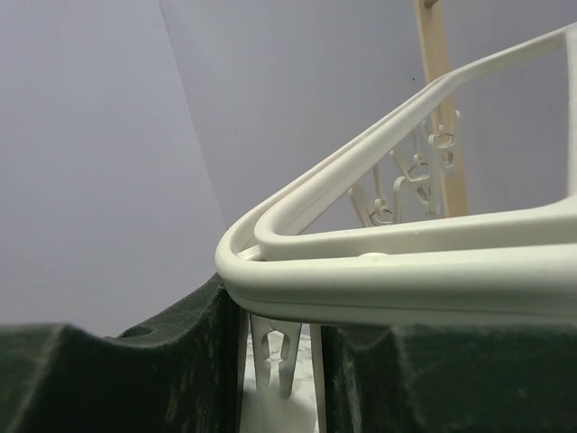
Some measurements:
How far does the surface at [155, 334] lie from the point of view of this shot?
70 millimetres

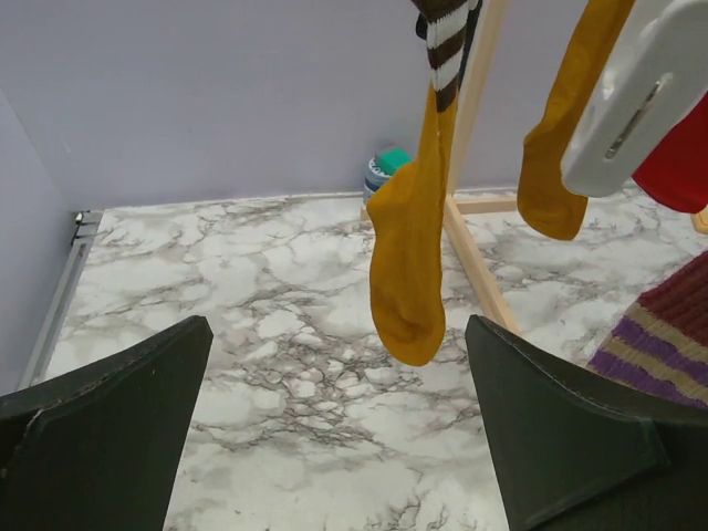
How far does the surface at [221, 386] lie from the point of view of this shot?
492 millimetres

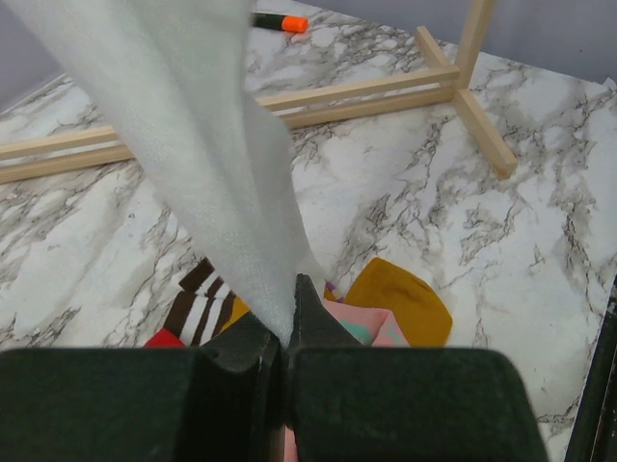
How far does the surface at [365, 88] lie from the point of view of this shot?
417 millimetres

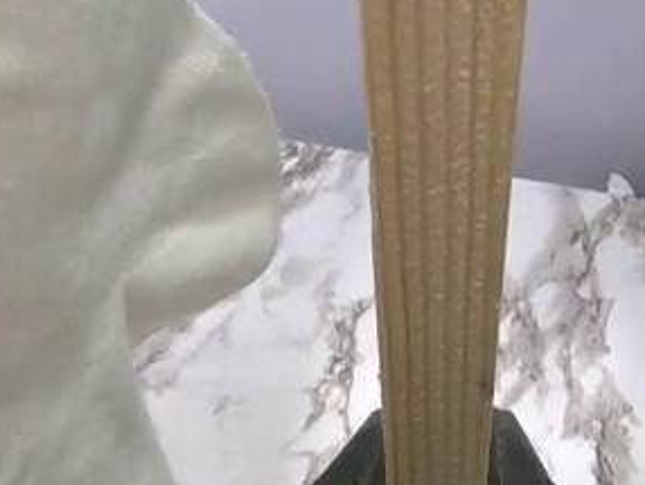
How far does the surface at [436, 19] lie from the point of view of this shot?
71 millimetres

